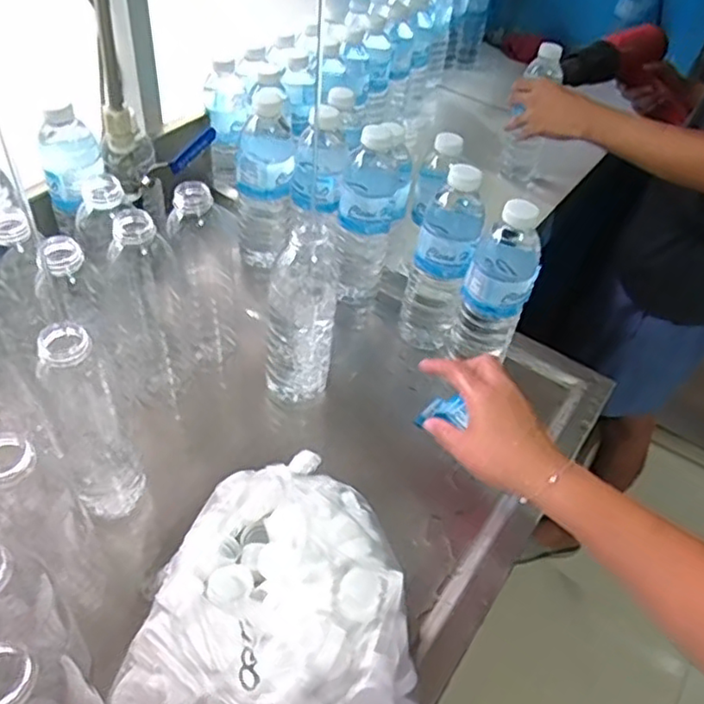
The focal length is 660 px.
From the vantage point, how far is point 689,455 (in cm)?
173.5

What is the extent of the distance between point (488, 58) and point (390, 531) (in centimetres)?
113.7

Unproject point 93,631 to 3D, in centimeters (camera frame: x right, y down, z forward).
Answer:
(-20.2, 21.9, 51.3)

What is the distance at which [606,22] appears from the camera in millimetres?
1314

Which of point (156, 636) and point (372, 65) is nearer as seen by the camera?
point (156, 636)

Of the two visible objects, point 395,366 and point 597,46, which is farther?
point 597,46

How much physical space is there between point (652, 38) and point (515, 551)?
93.3cm

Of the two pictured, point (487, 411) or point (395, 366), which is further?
point (395, 366)

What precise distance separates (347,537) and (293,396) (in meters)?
0.174

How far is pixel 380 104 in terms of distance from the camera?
3.414ft

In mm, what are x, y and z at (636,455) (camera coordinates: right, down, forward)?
(520, 190, 1203)

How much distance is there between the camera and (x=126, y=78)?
79.6 cm

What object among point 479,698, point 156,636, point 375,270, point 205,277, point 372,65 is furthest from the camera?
point 479,698

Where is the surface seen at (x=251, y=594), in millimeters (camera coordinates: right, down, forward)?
(-78, 189, 511)

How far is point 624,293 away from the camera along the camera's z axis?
40.39 inches

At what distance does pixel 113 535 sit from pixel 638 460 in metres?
0.966

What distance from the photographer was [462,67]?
132.9 centimetres

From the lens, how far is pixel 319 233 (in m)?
0.739

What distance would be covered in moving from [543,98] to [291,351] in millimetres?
547

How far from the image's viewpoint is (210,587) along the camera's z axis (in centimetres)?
51.0

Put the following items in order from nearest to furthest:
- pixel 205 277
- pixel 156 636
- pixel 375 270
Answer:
pixel 156 636, pixel 205 277, pixel 375 270

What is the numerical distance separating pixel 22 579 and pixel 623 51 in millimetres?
1089

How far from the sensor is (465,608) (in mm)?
540
